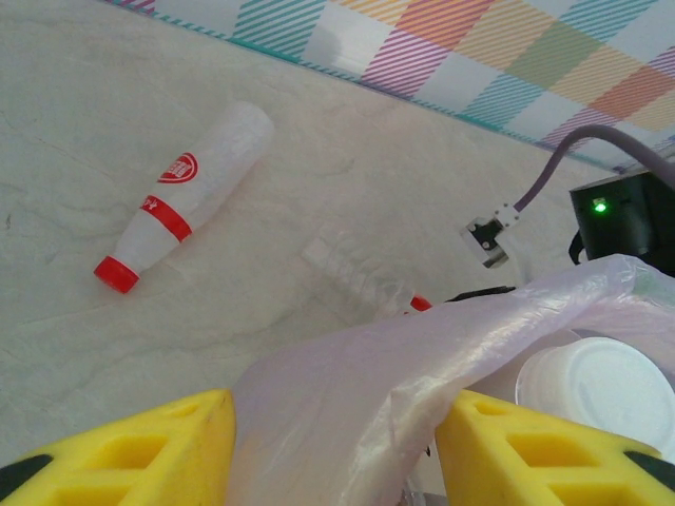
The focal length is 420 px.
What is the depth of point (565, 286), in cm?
10.6
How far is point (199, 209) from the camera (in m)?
0.35
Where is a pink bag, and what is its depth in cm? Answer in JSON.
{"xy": [348, 411], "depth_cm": 7.7}
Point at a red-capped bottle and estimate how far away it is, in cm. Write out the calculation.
Pixel: (179, 199)
Edges: (106, 283), (264, 112)
Apparent span = √((264 − 106)² + (283 − 112)²) = 233 px
Real span ≈ 20.4 cm
Depth = focal length × real span / apparent span = 420 × 20.4 / 233 = 36.8 cm
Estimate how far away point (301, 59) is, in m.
0.53
